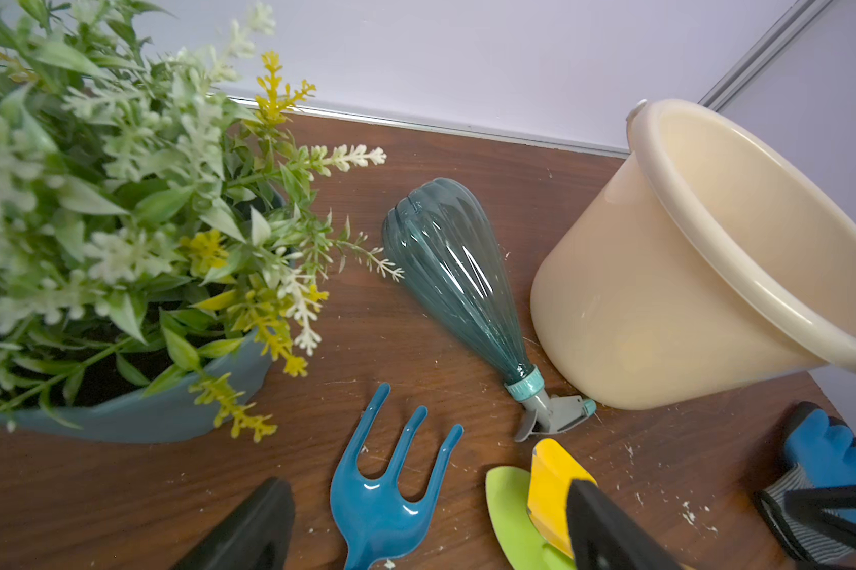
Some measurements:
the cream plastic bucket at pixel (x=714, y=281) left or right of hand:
Right
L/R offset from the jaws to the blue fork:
Left by 27 millimetres
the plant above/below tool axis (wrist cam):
Up by 59 millimetres
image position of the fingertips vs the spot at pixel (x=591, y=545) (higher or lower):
Higher
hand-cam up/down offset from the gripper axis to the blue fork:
Down by 138 millimetres
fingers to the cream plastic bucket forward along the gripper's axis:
106 millimetres
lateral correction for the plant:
Left
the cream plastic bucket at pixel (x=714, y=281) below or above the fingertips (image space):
Above
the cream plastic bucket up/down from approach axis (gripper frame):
Up by 7 millimetres
